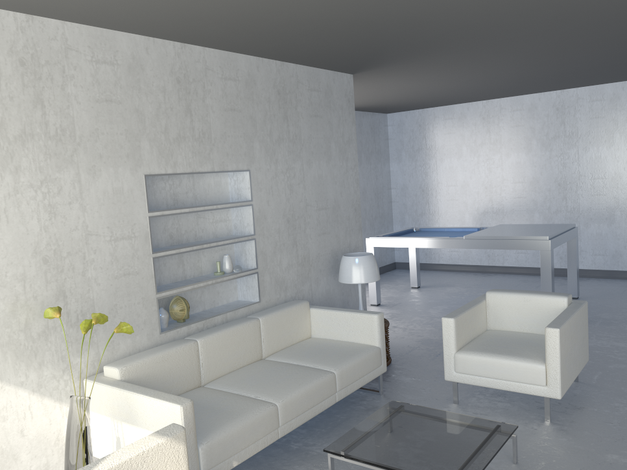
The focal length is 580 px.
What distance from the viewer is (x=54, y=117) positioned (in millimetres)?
3000

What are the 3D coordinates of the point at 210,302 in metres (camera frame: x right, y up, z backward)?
(-0.75, -0.49, -4.18)

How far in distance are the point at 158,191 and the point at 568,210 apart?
592cm

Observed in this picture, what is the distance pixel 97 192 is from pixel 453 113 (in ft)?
21.1

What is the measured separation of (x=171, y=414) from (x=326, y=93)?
3.18 metres

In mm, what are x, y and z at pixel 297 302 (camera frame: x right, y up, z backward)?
(-122, -509, -4340)

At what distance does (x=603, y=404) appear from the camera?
3723 millimetres

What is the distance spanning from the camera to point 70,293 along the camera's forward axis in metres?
3.08

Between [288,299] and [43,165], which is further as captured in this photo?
[288,299]

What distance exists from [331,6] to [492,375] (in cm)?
244

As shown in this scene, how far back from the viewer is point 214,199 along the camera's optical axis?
13.8 feet

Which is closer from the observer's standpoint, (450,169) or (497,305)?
(497,305)

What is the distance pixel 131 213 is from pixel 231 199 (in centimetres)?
106

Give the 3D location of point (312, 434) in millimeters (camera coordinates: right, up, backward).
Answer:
(-4, -1239, -3578)

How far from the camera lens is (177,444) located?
2.36 m

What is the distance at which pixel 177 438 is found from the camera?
92.8 inches

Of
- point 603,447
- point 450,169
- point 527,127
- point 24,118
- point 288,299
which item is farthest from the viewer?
point 450,169

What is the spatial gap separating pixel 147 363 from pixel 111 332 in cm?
29

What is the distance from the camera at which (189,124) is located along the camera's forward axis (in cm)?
373

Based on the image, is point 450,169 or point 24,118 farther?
point 450,169

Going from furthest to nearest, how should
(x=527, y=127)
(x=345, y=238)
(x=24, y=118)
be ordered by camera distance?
(x=527, y=127)
(x=345, y=238)
(x=24, y=118)

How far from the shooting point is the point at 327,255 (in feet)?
16.4

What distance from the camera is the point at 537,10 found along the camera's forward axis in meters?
3.50
